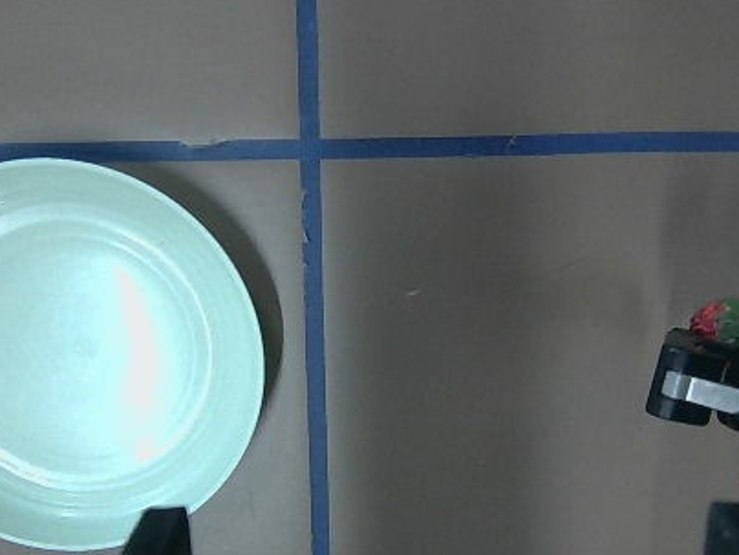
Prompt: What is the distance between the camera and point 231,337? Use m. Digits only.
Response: 0.436

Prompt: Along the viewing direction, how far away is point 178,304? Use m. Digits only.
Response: 0.439

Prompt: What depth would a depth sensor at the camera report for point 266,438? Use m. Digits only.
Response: 0.458

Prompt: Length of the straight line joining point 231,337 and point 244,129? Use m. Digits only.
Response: 0.105

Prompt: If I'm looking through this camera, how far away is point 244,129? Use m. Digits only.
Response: 0.429

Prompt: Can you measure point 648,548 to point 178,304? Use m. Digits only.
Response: 0.291

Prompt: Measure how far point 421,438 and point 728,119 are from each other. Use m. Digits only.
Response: 0.227

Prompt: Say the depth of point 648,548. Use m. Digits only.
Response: 0.471

